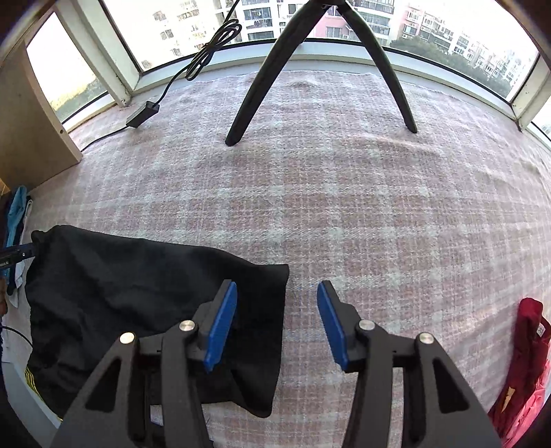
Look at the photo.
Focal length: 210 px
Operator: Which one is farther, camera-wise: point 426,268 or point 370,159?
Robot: Point 370,159.
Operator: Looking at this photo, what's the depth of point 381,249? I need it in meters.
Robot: 0.161 m.
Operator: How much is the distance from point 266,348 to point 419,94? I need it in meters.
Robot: 0.379 m.
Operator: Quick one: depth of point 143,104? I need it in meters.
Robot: 0.201 m.
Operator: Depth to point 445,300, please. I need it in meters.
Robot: 0.140 m.
